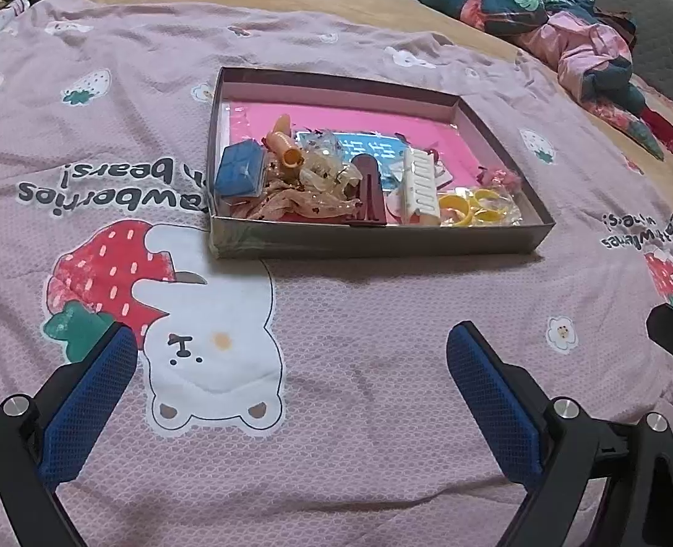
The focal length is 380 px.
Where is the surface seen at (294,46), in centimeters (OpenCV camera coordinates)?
(-5.4, -32.7, 48.0)

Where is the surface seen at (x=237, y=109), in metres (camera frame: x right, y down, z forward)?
(-0.102, -0.171, 0.364)

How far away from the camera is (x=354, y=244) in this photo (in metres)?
0.267

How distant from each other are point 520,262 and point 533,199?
0.229 ft

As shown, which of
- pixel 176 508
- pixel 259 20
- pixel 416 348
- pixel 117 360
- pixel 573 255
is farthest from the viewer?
pixel 259 20

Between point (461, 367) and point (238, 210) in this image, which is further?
point (238, 210)

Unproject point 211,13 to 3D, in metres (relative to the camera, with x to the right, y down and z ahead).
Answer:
(-0.206, -0.443, 0.516)

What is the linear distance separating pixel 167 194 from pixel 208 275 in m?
0.080

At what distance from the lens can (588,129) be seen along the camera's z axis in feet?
1.908

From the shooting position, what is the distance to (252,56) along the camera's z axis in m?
0.413

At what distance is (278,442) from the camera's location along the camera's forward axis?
0.186 m

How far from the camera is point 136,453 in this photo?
158mm

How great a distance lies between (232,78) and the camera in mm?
357

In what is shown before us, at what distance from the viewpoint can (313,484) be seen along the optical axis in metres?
0.175

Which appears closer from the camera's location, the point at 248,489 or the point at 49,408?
the point at 49,408

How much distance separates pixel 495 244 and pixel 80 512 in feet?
1.136

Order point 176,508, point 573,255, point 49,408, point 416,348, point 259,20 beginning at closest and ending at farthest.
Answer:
point 49,408
point 176,508
point 416,348
point 573,255
point 259,20

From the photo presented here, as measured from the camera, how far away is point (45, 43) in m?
0.362

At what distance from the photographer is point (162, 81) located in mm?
347

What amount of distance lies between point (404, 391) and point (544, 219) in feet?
0.745

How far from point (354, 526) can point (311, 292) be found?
0.496 feet

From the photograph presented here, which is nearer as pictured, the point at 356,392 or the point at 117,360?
the point at 117,360

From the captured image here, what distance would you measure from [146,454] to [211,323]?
0.088 m
